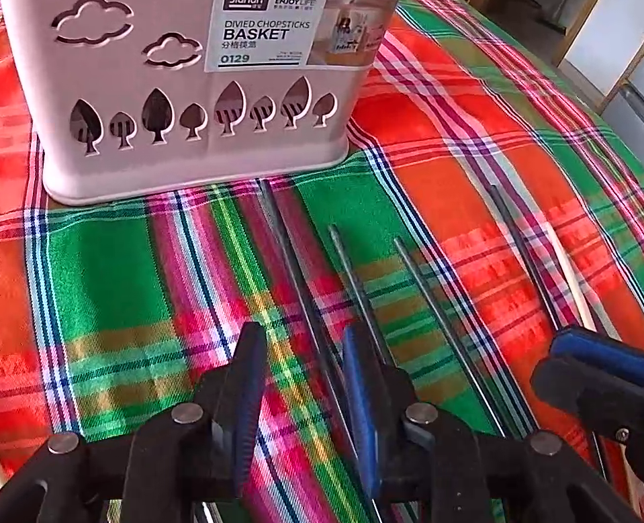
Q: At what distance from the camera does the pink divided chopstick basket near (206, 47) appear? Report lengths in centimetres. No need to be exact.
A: 12 cm
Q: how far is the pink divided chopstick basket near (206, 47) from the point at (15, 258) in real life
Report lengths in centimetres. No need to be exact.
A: 11 cm
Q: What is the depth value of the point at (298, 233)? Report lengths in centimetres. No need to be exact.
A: 17 cm
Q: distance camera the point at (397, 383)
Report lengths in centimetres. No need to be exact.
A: 9 cm
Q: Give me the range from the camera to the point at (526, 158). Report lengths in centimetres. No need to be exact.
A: 24 cm
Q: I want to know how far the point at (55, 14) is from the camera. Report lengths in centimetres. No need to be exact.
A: 9 cm
